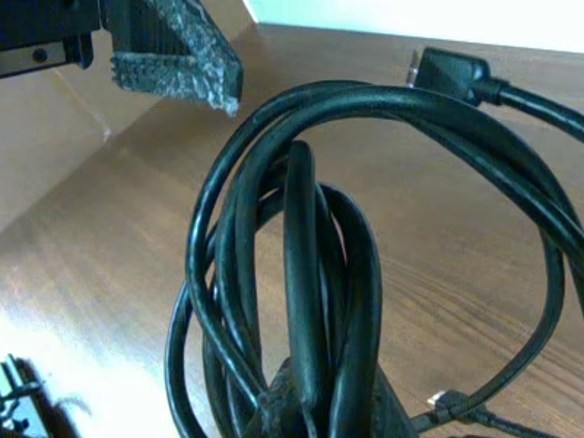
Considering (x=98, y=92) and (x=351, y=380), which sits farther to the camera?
(x=98, y=92)

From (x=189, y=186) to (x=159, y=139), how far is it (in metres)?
0.199

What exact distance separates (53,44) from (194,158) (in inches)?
24.61

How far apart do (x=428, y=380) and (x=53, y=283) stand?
58.8cm

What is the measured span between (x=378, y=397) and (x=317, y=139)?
64.5 centimetres

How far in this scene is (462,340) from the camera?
408 millimetres

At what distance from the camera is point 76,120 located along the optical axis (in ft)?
3.095

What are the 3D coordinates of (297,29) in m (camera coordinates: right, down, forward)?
(0.012, -0.396, 0.989)

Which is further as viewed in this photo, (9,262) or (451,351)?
(9,262)

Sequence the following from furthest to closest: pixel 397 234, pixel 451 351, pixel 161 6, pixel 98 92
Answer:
pixel 98 92 > pixel 397 234 > pixel 451 351 > pixel 161 6

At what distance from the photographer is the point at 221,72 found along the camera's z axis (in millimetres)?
153

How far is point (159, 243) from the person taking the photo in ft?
2.297

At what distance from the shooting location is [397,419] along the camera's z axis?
0.068m

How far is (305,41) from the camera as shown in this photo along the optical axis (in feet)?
3.071

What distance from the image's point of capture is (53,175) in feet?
3.129

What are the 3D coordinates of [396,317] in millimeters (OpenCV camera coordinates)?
(101, 95, 452)

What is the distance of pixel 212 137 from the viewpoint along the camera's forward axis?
2.742ft

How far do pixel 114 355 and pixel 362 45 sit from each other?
62.4 centimetres

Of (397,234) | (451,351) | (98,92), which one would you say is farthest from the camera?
(98,92)

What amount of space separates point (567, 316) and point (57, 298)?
0.662 meters

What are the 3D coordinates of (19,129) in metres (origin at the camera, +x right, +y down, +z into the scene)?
(-0.482, -0.161, 0.893)

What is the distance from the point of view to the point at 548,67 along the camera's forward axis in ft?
1.921

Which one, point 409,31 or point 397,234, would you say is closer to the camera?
point 397,234
